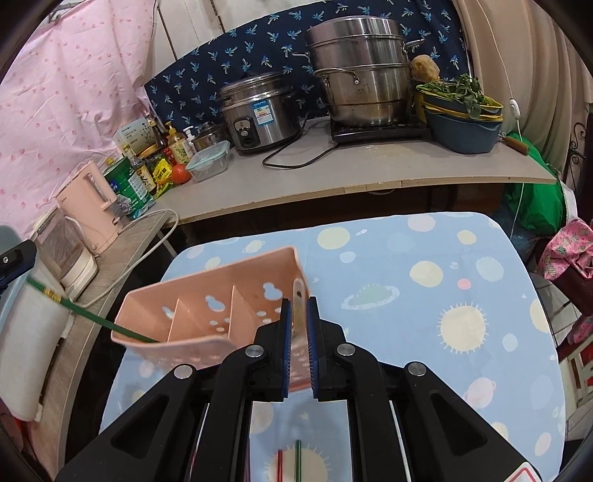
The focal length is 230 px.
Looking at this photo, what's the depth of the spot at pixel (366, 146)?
approx. 55.7 centimeters
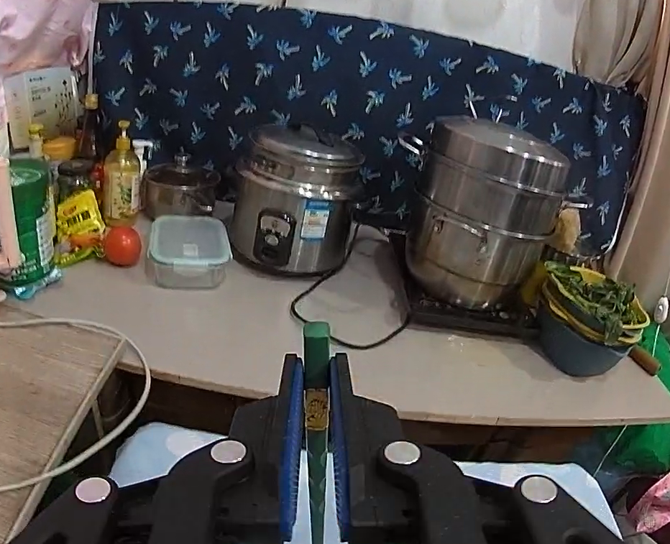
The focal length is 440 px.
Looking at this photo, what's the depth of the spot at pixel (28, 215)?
approx. 56.0 centimeters
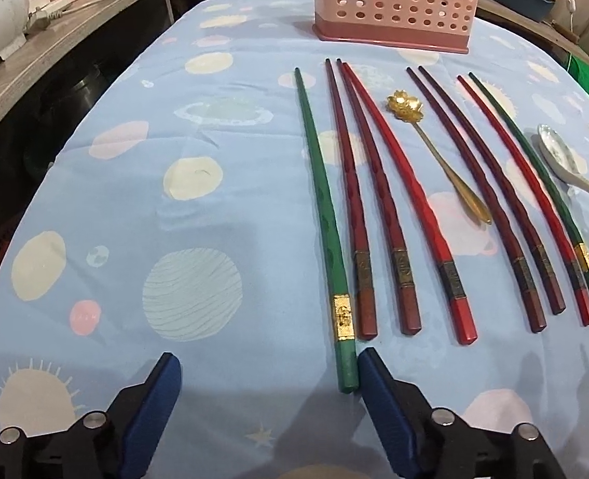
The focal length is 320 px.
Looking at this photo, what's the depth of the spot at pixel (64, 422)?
approx. 9.9 centimeters
